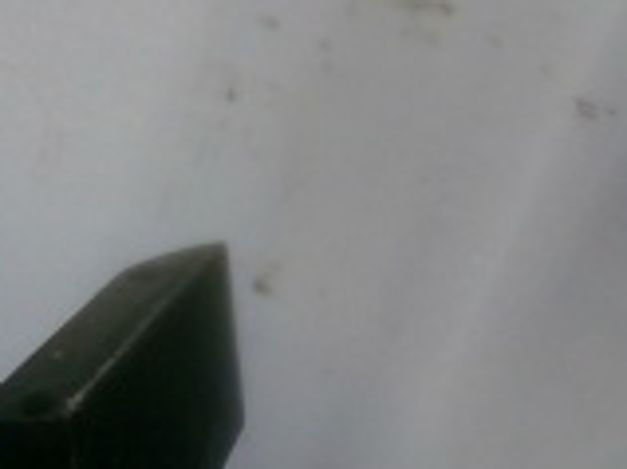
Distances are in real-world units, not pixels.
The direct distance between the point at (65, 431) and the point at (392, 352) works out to 27.1 cm.
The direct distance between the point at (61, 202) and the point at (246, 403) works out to 11.0 cm.
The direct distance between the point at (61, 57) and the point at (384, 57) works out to 12.9 cm.
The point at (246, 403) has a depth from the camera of 35.5 cm.
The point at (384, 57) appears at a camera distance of 33.1 cm.
